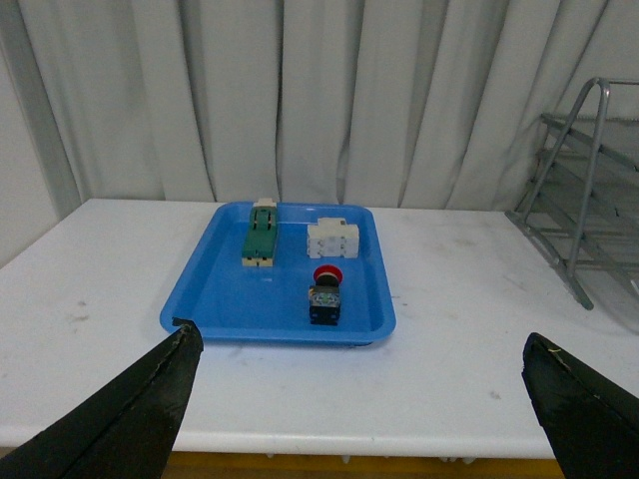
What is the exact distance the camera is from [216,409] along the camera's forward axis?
0.377m

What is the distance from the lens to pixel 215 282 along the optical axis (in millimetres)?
544

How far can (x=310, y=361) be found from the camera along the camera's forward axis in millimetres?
433

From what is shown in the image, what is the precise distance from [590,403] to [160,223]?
69.8cm

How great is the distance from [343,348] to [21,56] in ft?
2.097

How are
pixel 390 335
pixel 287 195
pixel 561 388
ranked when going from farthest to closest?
pixel 287 195 → pixel 390 335 → pixel 561 388

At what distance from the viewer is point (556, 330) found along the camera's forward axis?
48.5 cm

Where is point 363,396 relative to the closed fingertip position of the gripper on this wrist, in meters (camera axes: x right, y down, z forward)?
(0.036, 0.129, 0.295)

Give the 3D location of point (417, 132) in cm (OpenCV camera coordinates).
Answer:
(16.6, -19.1, 67.1)

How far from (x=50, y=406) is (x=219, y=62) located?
0.497 meters

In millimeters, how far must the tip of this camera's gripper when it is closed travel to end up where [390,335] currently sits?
385

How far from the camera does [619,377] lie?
1.402 feet

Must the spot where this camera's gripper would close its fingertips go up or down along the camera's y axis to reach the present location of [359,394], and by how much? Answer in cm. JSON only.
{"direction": "down", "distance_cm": 12.8}

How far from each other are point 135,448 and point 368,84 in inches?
24.46

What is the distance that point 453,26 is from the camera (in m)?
0.570

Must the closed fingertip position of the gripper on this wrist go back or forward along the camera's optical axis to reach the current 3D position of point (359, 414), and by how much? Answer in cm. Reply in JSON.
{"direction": "forward", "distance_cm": 27.7}

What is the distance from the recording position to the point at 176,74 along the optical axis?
0.615 meters

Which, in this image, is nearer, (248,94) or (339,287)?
(339,287)

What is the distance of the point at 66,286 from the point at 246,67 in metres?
0.406

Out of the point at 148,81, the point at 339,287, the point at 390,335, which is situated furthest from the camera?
the point at 148,81

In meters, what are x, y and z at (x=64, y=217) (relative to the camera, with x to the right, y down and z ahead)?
(-0.456, -0.051, 0.706)

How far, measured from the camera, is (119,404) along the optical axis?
7.0 centimetres

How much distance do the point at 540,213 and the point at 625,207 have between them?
0.193 metres

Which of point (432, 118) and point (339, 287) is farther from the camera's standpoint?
point (432, 118)

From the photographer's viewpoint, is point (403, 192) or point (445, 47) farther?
point (403, 192)

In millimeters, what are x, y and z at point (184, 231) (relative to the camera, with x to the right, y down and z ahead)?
(-227, -24, 668)

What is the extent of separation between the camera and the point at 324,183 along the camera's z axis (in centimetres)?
71.2
